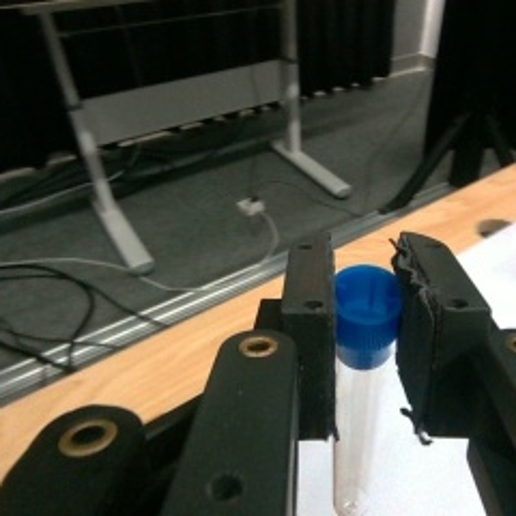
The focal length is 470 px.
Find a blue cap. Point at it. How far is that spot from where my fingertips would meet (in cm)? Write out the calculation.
Where the fingertips would meet: pixel (360, 289), depth ≈ 11.4 cm
Blue cap: pixel (366, 312), depth ≈ 9.5 cm
Ahead = object depth - fingertip depth = 9.5 - 11.4 = -1.9 cm
Right of the fingertips ≈ 0.0 cm
Down from the fingertips ≈ 0.4 cm
Distance = √(ahead² + right² + down²) = √((-1.9)² + 0.0² + 0.4²) = 1.9 cm
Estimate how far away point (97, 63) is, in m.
1.653
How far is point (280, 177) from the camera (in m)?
1.813
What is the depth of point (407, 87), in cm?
260.9
